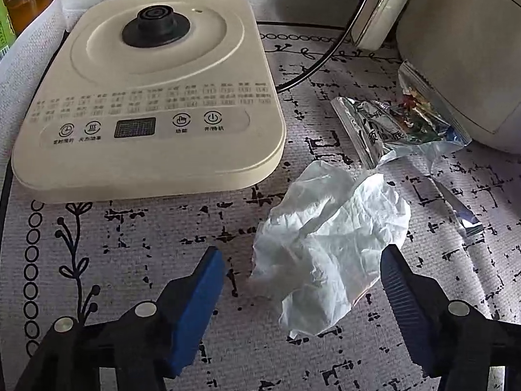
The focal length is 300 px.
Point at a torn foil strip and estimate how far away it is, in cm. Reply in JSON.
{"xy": [457, 206], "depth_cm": 19.7}
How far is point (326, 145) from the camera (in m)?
0.21
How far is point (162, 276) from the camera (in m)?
0.13
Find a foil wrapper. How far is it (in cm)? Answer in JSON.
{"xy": [392, 127], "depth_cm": 19.7}
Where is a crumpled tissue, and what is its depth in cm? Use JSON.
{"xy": [330, 247], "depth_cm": 15.0}
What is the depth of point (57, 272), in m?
0.11
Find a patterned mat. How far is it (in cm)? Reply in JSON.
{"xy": [350, 389], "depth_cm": 12.0}
